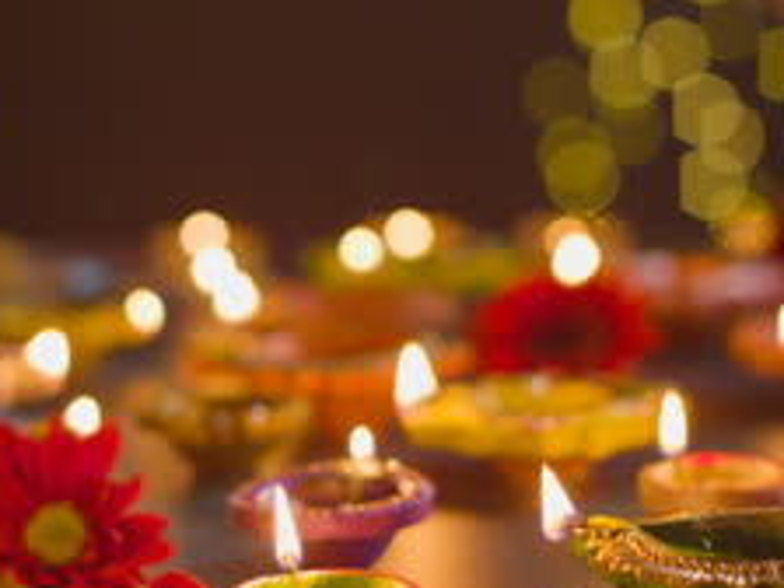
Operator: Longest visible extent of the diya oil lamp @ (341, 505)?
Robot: About 59 mm.
